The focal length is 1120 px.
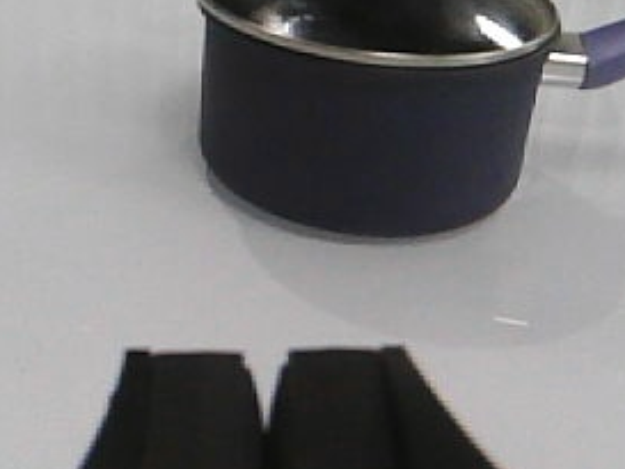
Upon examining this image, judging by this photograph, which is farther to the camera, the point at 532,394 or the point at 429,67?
the point at 429,67

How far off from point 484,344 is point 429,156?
0.283 ft

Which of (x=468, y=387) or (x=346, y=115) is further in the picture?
(x=346, y=115)

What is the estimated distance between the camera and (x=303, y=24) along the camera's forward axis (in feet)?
1.602

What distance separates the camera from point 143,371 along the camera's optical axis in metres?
0.110

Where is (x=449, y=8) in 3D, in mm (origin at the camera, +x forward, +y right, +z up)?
(512, 63, 103)

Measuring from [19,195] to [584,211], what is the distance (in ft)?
0.888

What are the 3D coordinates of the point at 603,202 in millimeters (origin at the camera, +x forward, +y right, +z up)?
(571, 144, 17)

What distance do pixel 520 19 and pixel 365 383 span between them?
1.432 feet

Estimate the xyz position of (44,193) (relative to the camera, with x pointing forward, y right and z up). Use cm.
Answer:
(51.6, -12.4, 1.9)

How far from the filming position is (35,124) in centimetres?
57.5

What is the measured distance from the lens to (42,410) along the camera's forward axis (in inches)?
15.36

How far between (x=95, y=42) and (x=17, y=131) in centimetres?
13.1

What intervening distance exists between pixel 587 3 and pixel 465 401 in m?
0.498

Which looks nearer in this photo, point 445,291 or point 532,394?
point 532,394

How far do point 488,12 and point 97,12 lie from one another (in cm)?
30.4

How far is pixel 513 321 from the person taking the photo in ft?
1.544

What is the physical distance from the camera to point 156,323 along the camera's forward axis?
0.440m

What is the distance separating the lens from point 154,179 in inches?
21.19

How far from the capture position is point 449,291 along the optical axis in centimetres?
48.3

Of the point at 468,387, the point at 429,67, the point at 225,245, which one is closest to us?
the point at 468,387

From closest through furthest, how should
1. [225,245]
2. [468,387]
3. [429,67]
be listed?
1. [468,387]
2. [429,67]
3. [225,245]

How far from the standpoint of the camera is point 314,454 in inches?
3.90
